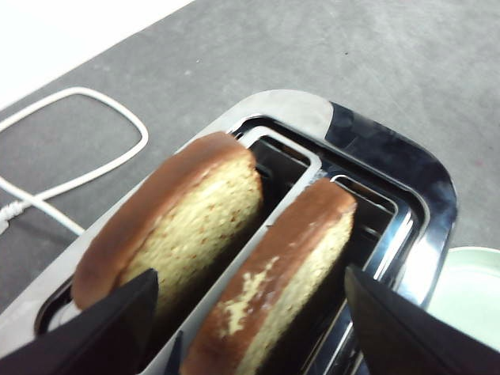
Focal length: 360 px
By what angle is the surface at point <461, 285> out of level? 1 deg
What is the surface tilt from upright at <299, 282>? 16 deg
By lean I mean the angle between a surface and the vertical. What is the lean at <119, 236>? 70 deg
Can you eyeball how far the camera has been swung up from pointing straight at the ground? 35 deg
